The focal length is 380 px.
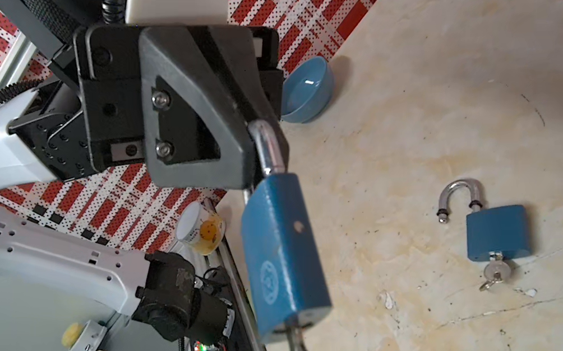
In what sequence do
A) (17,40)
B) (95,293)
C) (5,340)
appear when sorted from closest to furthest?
(95,293), (17,40), (5,340)

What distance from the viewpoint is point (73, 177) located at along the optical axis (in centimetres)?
27.7

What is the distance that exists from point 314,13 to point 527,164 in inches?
19.45

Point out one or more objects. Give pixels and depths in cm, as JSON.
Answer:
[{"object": "blue padlock", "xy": [281, 261], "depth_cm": 9.4}]

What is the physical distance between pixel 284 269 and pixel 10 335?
0.99m

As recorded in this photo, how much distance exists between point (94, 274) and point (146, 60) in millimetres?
343

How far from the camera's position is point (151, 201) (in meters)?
0.77

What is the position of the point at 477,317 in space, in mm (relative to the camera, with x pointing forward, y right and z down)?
(326, 158, 109)

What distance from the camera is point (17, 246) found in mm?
382

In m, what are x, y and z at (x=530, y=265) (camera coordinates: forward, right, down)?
(0.320, 0.193, 0.067)

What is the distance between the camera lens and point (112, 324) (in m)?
0.83

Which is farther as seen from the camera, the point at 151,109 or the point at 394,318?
the point at 394,318

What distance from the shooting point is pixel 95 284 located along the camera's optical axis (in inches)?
16.35

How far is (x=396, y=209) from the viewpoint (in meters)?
0.44

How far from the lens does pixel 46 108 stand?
0.26 metres

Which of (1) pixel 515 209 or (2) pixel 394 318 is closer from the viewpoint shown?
(1) pixel 515 209

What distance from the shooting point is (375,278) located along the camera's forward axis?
41.2cm

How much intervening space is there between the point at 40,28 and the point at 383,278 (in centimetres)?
36.4
